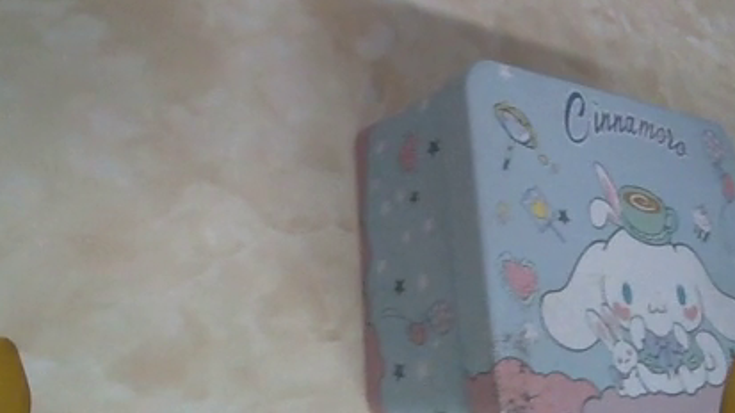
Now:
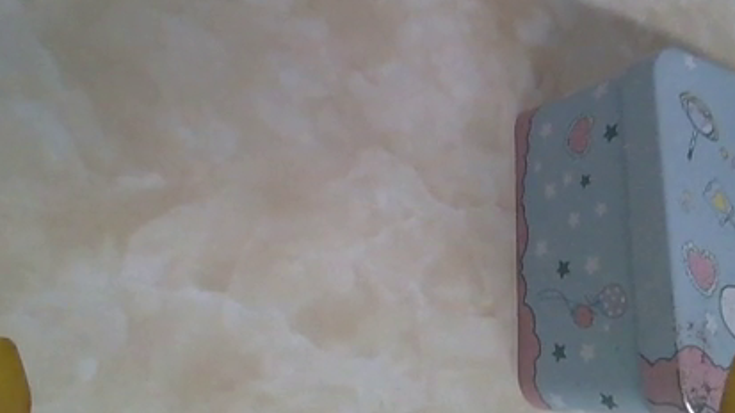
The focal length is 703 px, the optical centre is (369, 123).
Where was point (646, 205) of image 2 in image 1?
[464, 220]
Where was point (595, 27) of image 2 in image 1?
[439, 36]
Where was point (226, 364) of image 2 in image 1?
out of view
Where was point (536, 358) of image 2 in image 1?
[381, 378]
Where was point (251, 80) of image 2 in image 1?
[56, 125]
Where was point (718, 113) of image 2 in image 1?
[536, 120]
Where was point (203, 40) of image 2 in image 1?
out of view
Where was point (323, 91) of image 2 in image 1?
[139, 129]
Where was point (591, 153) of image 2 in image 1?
[418, 170]
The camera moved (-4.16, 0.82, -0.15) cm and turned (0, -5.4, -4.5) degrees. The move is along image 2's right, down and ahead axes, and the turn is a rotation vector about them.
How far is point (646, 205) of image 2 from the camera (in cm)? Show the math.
Match in image 1: (464, 220)
Lens distortion: small
Without the rotation = (464, 220) rotated by (0, 5.4, 4.5) degrees = (524, 232)
Shift in x = 524 - 646 = -122 px
Pixels from centre = 524 - 369 = 155 px
Depth = (focal length * move right - pixels from centre * move ahead) / shift = (703 * (-4.16) - 155 * (-0.15)) / (-122) = (-2924.48 - (-23.25)) / (-122) = -2901.23 / (-122) = 23.8 cm
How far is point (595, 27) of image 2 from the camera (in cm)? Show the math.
Match in image 1: (439, 36)
Lens distortion: small
Without the rotation = (439, 36) rotated by (0, 5.4, 4.5) degrees = (513, 43)
Shift in x = 513 - 595 = -82 px
Pixels from centre = 513 - 369 = 144 px
Depth = (focal length * move right - pixels from centre * move ahead) / shift = (703 * (-4.16) - 144 * (-0.15)) / (-82) = (-2924.48 - (-21.6)) / (-82) = -2902.88 / (-82) = 35.4 cm
